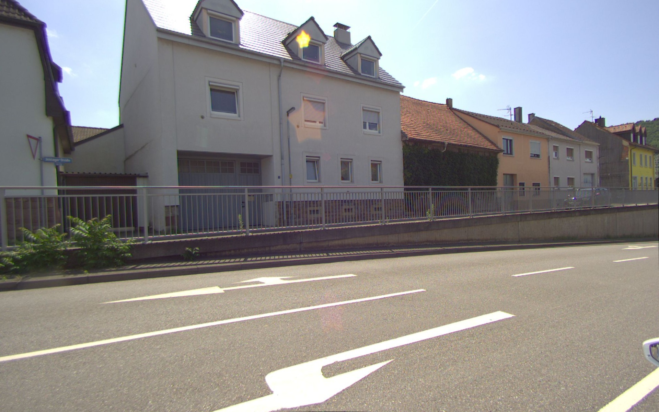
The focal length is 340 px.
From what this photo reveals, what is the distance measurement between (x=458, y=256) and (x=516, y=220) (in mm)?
7608

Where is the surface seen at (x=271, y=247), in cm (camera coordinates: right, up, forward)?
(-174, -109, 972)

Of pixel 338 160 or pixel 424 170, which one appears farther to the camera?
pixel 424 170

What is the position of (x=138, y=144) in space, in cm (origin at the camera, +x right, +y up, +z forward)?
(-934, 295, 1631)

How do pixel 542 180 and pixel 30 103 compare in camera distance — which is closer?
pixel 30 103

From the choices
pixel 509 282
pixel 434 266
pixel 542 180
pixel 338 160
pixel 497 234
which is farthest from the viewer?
pixel 542 180

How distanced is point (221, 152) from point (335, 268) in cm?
882

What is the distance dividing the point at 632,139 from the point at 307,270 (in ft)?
199

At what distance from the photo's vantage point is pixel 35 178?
11.2m

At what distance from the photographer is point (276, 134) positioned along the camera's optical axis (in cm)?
1628

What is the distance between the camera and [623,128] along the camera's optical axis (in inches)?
1844

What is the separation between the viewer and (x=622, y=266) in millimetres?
9755

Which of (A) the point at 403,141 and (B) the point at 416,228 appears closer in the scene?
(B) the point at 416,228

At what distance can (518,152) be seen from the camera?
29.8 m

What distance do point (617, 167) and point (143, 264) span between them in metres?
58.9

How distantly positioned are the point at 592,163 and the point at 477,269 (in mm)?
41419

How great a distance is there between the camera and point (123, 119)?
63.0ft

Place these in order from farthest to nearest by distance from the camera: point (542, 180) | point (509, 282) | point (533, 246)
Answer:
point (542, 180) > point (533, 246) > point (509, 282)

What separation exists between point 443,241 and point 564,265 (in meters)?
4.61

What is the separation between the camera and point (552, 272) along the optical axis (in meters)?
8.57

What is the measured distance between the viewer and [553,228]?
61.5 ft

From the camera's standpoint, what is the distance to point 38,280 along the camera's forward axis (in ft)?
20.7

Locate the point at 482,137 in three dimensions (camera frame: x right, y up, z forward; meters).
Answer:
(12.39, 5.63, 27.87)
